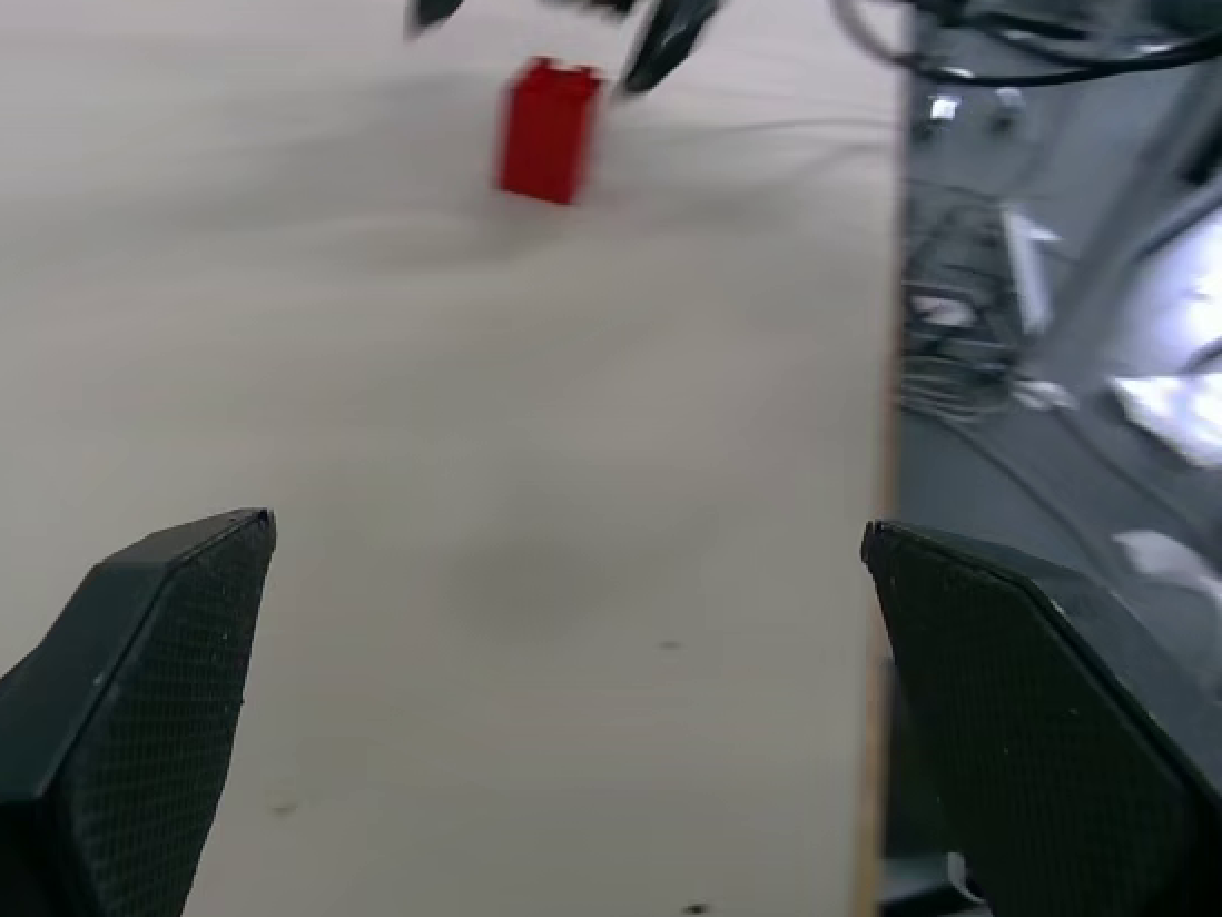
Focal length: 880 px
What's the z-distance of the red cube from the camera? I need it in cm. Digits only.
29.9
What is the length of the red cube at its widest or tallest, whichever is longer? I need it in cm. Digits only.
4.4
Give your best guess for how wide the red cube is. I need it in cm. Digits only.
3.0
